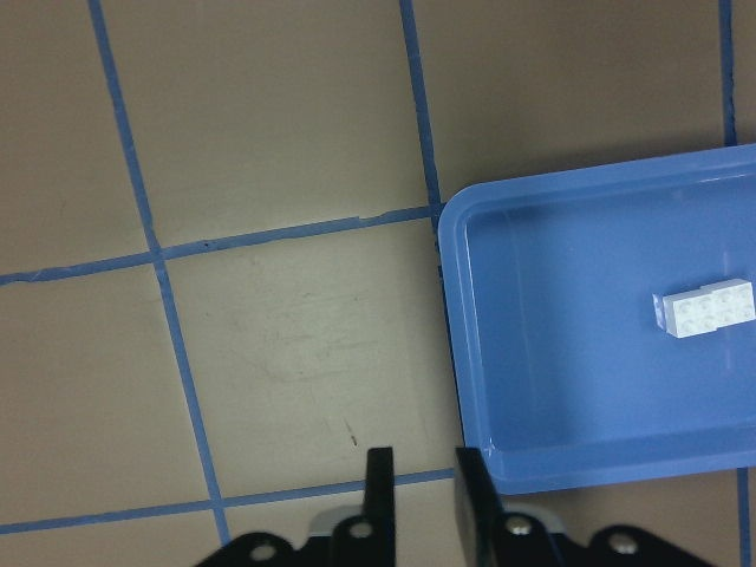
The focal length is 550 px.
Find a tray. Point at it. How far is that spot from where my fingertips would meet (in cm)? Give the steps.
Where the fingertips would meet: pixel (423, 482), depth: about 16.0 cm
Tray: pixel (581, 396), depth: about 48.1 cm
Ahead = object depth - fingertip depth = 48.1 - 16.0 = 32.1 cm
Right of the fingertips: about 16.4 cm
Down from the fingertips: about 4.0 cm
Distance = sqrt(ahead^2 + right^2 + down^2) = sqrt(32.1^2 + 16.4^2 + 4.0^2) = 36.3 cm
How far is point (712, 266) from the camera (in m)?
0.456
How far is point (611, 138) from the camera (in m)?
0.440
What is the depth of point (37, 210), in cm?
46.9
